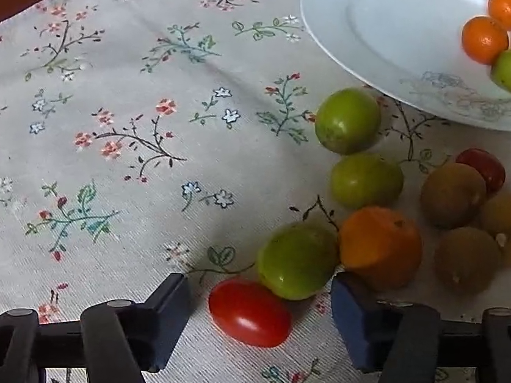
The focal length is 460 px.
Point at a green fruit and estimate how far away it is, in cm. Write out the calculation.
Position in the image: (298, 260)
Opposite edges: (272, 292), (324, 228)
Size in pixels = sqrt((324 - 272)^2 + (292 - 228)^2) = 82 px
True size: about 2.9 cm
Distance from the camera = focal length * true size / size in pixels = 460 * 2.9 / 82 = 16.3 cm
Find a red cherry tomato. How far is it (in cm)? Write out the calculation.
Position in the image: (247, 313)
Opposite edges: (211, 293), (289, 332)
Size in pixels = sqrt((289 - 211)^2 + (332 - 293)^2) = 87 px
True size: about 3.0 cm
Distance from the camera = focal length * true size / size in pixels = 460 * 3.0 / 87 = 15.9 cm
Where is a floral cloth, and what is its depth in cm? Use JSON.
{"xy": [125, 134], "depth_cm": 22.0}
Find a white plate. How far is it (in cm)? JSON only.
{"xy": [389, 18], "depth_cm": 29.3}
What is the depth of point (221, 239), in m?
0.185
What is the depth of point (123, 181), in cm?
20.3
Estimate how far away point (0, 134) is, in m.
0.219
